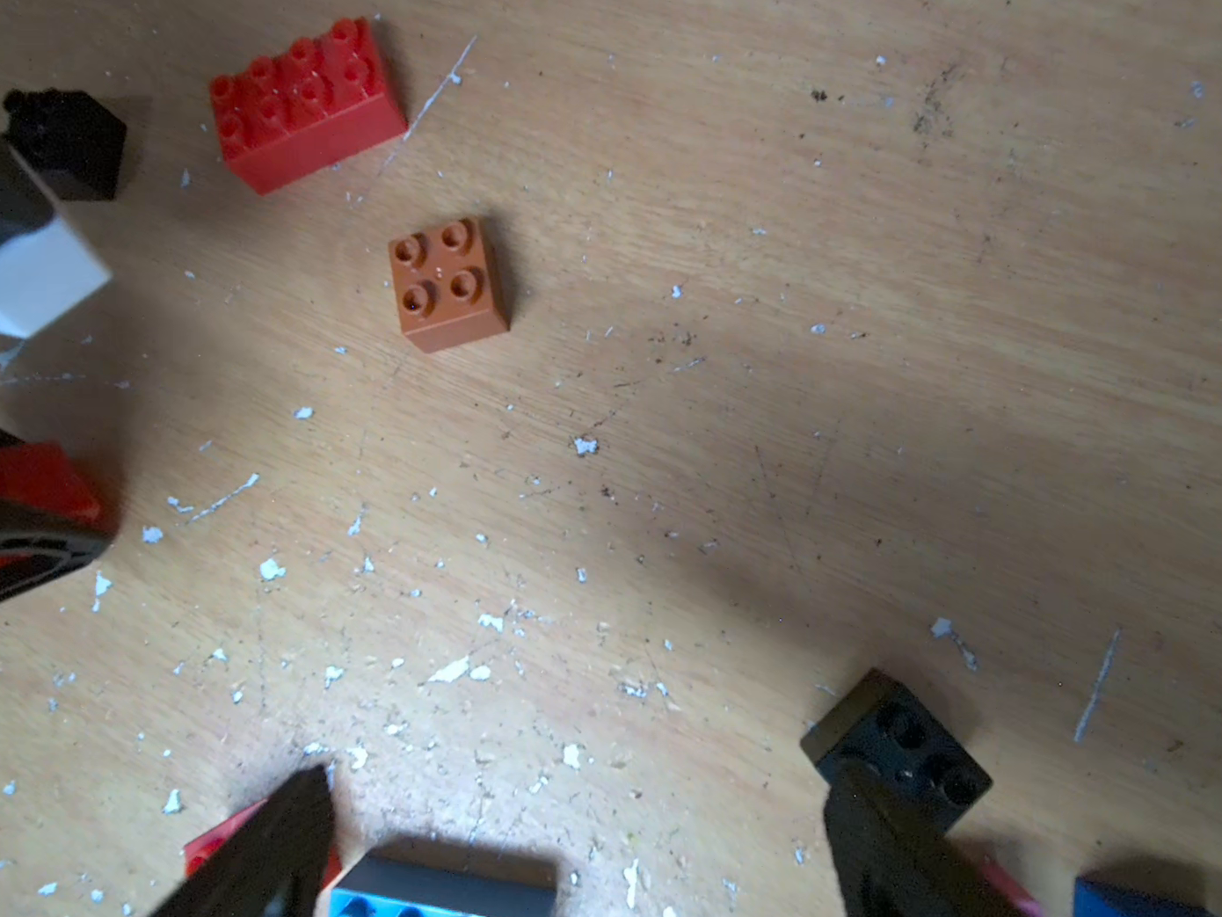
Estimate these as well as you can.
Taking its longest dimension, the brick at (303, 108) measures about 63 mm.
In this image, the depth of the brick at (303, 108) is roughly 210 mm.
